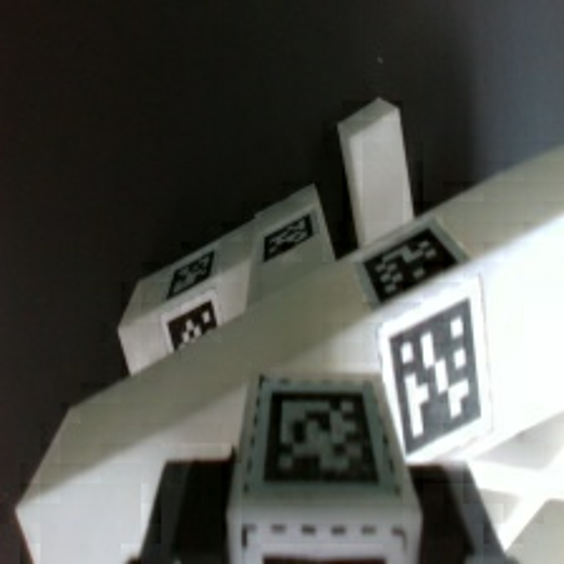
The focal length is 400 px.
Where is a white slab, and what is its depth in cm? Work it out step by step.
Location: (373, 147)
Edges: (348, 176), (406, 166)
Apparent size = √((406 - 348)² + (176 - 166)²) = 59 px
Real size ≈ 2.3 cm
Distance from the camera = focal length × real size / apparent size = 400 × 2.3 / 59 = 15.6 cm
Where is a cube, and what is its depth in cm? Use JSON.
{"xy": [293, 240], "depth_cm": 15.6}
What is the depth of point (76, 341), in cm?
20.2
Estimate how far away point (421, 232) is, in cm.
11.7
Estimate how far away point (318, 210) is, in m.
0.167
